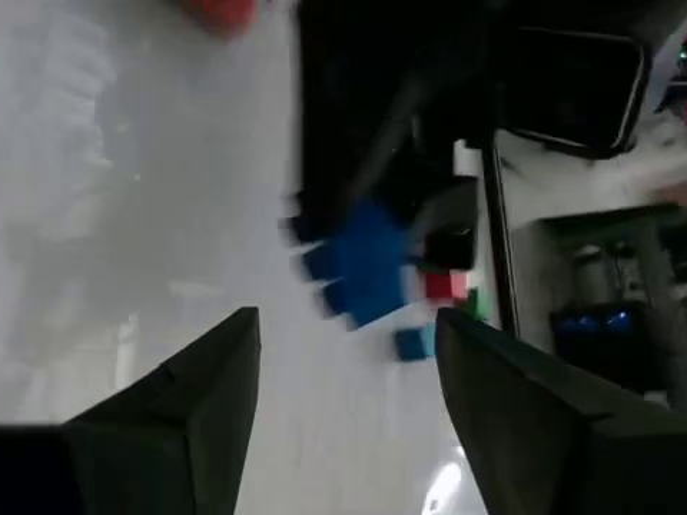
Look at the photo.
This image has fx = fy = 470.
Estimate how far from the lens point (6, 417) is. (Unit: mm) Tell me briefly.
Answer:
The z-distance from the camera to point (6, 417) is 216 mm.
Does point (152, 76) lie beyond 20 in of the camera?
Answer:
no
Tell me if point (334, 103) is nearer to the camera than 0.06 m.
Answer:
no
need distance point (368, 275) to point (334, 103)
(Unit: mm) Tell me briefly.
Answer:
As the crow flies, point (368, 275) to point (334, 103) is 56 mm.
